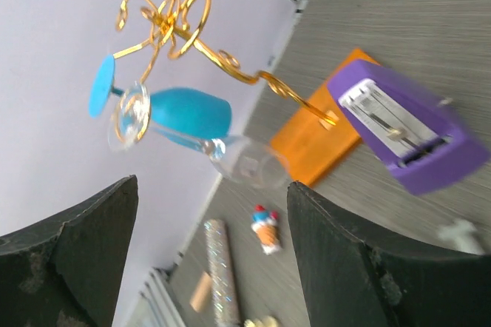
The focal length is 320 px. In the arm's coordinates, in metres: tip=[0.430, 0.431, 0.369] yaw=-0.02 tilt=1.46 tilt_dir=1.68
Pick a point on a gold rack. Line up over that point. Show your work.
Gold rack: pixel (163, 18)
Going straight down, the gripper lands at: (449, 270)
Offset right in the image: about -0.091 m
Offset up in the image: about 0.216 m
Image right, in the arm's axes = (cos(yaw), sin(yaw)) = (cos(-0.02), sin(-0.02)) = (1.000, -0.020)
Image up, in the arm's axes = (-sin(yaw), cos(yaw)) = (0.020, 1.000)
Move = offset right * image right + offset up * image up = -0.091 * (1.000, -0.020) + 0.216 * (0.020, 1.000) = (-0.087, 0.218) m
New position = tip + move = (0.430, 0.431) + (-0.087, 0.218) = (0.343, 0.649) m
Length of the move = sqrt((-0.087)^2 + 0.218^2) = 0.235 m
Lined up before moving (within 0.02 m)? 0.235 >= 0.02, so no
